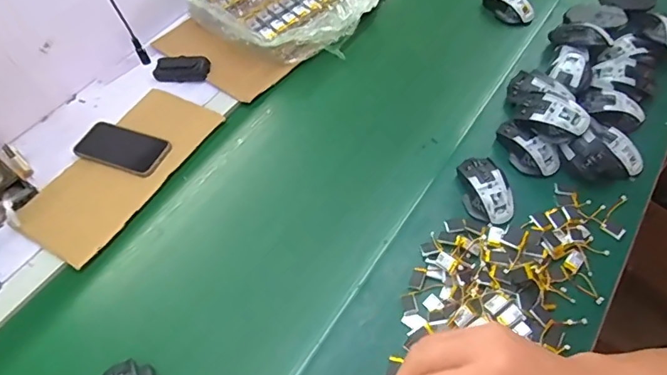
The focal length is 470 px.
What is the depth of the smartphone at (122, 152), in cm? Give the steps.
Edge pixels: (82, 138), (161, 161)
Real size parallel to the image plane: about 14.2 cm
Size in the image = sqrt((161 - 82)^2 + (161 - 138)^2) = 82 px
Depth = focal length * real size / size in the image = 470 * 14.2 / 82 = 81.4 cm
